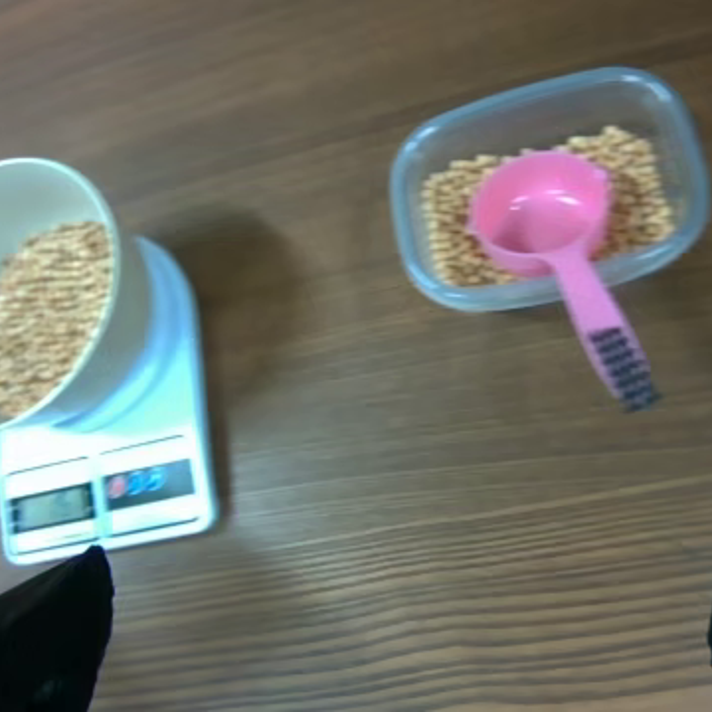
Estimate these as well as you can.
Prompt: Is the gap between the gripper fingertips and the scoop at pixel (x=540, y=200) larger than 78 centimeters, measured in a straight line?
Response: no

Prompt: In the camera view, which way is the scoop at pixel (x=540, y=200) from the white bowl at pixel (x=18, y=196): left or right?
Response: right

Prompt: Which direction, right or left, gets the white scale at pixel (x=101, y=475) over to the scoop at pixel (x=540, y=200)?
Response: right

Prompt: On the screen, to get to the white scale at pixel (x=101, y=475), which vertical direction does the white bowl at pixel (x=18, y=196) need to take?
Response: down

